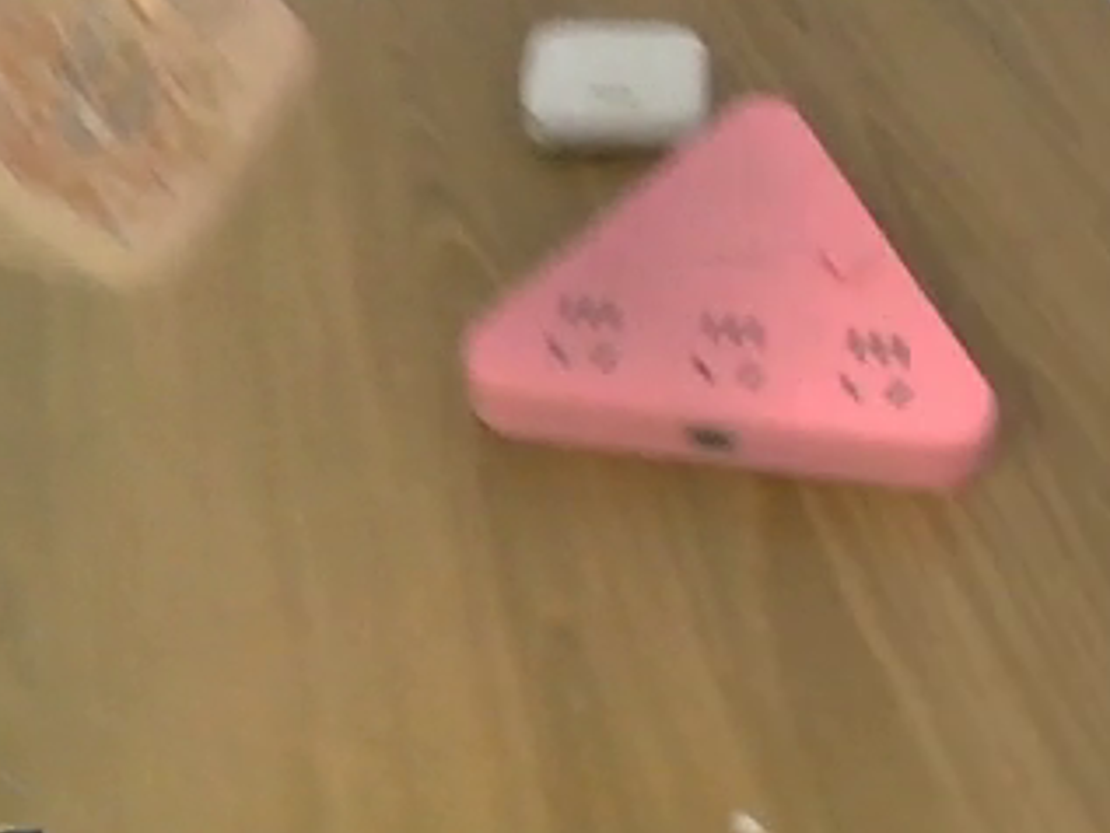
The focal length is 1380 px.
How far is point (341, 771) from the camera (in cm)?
34.3
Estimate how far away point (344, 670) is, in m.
0.360
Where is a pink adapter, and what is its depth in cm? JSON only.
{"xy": [730, 323], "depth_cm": 39.5}
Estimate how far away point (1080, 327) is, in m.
0.446
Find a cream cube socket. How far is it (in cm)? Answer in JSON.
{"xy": [604, 82], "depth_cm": 49.4}
